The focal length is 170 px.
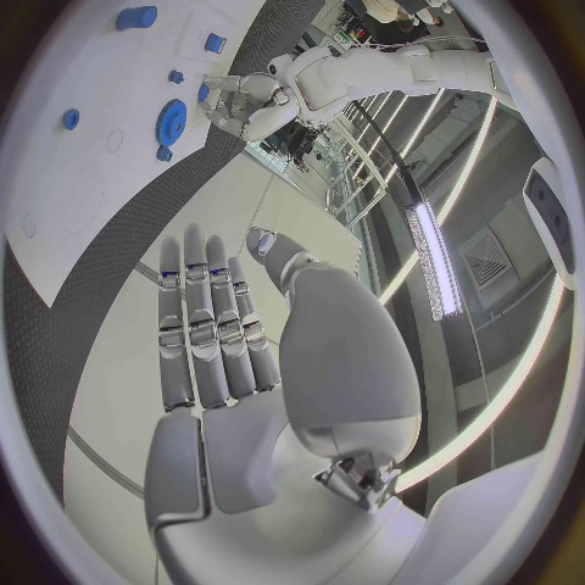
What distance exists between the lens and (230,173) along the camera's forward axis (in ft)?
3.86

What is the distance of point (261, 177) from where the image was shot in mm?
1230

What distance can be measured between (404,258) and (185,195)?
271.0 cm

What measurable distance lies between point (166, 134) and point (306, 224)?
1261mm

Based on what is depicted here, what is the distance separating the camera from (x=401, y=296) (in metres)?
2.09

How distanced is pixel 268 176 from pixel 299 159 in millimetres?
775

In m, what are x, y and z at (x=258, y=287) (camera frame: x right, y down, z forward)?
(-0.223, -0.038, 1.331)

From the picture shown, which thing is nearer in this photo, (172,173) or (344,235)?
(172,173)

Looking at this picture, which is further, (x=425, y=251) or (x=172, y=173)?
(x=425, y=251)

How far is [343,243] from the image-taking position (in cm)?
141.3

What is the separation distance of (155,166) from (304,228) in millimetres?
1240

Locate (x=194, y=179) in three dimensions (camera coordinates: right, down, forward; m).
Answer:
(-0.253, -0.249, 0.371)

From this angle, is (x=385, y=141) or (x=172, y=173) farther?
(x=385, y=141)

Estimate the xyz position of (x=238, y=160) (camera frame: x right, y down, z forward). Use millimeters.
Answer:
(-397, -879, 1161)

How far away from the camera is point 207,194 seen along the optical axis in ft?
3.81

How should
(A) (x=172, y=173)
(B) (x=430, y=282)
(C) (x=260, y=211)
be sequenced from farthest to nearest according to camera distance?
1. (C) (x=260, y=211)
2. (B) (x=430, y=282)
3. (A) (x=172, y=173)

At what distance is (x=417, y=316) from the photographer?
1.82 m

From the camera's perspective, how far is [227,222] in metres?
1.24

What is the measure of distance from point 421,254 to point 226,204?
51.59 inches

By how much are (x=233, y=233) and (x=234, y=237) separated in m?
0.03

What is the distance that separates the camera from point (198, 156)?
0.32 m

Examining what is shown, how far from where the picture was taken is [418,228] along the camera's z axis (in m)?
0.50

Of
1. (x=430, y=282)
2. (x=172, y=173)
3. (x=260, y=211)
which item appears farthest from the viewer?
(x=260, y=211)
